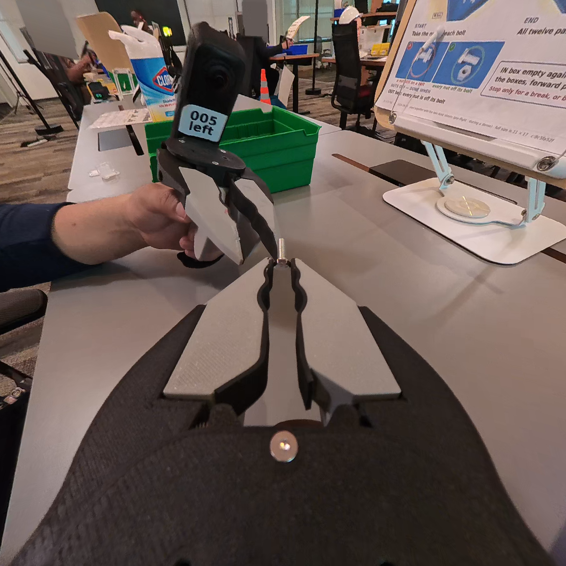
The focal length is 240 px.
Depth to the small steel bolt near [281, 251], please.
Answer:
about 15.6 cm
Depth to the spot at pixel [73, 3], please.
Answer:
about 464.1 cm
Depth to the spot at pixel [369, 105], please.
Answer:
about 249.6 cm
